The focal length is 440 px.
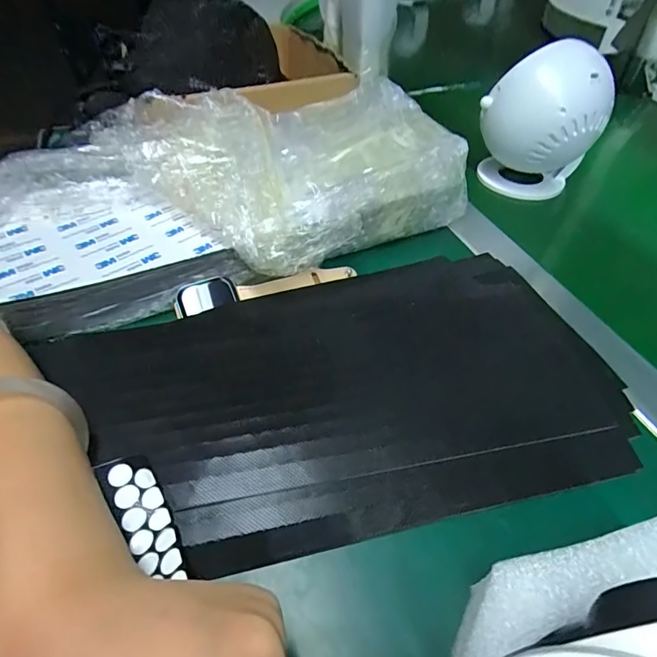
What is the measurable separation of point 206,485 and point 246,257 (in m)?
0.143

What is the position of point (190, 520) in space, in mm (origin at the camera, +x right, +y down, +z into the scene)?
(-64, 89, 203)

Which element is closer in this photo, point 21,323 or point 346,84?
point 21,323

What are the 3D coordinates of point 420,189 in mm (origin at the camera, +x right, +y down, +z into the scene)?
(71, -107, 338)

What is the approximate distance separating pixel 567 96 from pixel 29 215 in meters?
0.424

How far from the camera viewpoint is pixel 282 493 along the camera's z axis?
212 millimetres

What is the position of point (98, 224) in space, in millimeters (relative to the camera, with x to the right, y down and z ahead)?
(-163, -74, 311)

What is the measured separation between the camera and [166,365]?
29.2 centimetres

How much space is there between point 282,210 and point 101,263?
12.7 centimetres

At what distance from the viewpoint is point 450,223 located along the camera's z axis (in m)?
0.381

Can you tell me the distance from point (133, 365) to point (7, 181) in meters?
0.173

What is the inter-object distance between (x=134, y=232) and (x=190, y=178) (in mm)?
55

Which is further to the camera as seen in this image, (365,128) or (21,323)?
(365,128)

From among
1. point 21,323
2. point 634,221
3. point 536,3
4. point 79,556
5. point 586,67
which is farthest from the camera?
point 536,3

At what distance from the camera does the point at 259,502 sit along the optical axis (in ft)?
0.687

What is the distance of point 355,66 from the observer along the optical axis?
0.479m

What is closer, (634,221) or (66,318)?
(66,318)

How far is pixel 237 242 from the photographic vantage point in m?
0.289

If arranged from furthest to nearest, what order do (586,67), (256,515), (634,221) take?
(634,221), (586,67), (256,515)

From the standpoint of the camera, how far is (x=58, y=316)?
10.86 inches

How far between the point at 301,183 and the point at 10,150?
8.65 inches

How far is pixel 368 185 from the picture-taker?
0.312 metres

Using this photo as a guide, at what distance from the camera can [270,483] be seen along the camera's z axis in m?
0.214
